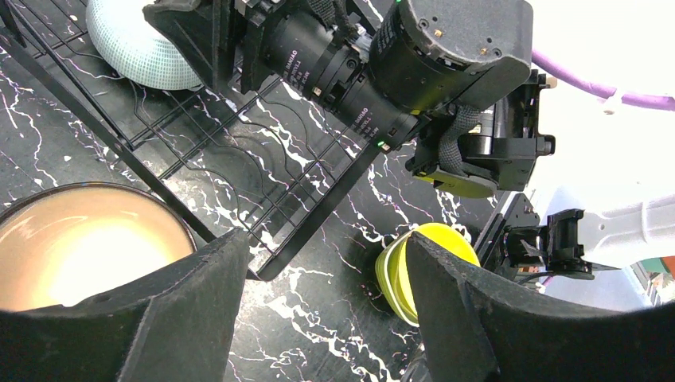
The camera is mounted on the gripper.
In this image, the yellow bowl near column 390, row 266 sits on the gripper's right.
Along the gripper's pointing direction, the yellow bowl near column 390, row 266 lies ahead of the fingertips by 9.6 centimetres.
